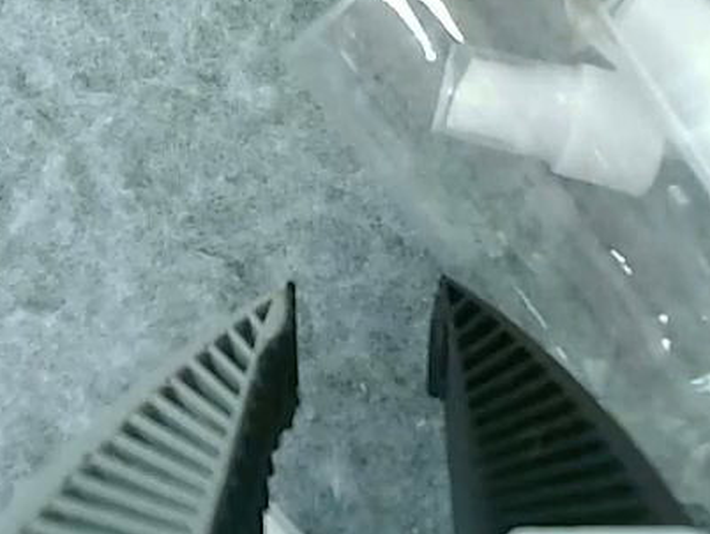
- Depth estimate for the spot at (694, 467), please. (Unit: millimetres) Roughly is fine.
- About 137 millimetres
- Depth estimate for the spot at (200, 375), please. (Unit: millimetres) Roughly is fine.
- About 109 millimetres
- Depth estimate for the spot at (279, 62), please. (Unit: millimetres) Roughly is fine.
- About 162 millimetres
